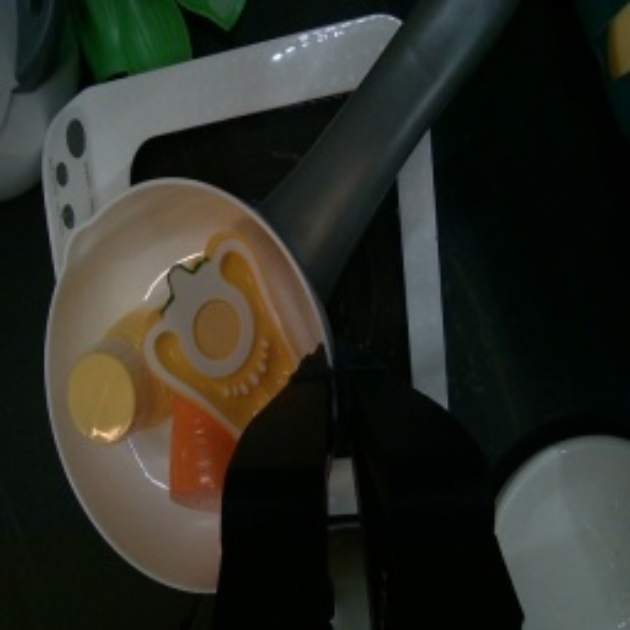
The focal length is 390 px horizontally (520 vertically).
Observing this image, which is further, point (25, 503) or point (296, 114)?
point (25, 503)

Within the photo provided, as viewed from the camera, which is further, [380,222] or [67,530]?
[67,530]

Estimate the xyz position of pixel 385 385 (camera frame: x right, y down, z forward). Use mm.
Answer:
(19, 14, 104)

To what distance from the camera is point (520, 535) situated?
17.7cm

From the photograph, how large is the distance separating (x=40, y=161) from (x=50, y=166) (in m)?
0.010

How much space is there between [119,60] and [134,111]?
0.101 feet

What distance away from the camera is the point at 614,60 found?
0.464 feet

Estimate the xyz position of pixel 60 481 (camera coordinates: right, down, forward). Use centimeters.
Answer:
(-14.3, 7.0, 21.5)

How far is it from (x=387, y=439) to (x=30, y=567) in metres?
0.245

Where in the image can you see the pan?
(94, 306)

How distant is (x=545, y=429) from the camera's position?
17.5cm

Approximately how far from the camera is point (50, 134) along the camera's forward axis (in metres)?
0.175

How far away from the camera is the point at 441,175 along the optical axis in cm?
17.5

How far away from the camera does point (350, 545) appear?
163 millimetres

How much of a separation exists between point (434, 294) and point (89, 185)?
0.510ft

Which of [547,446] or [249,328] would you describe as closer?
[249,328]

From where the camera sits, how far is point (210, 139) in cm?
16.8

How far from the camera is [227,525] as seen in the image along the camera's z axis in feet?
0.231
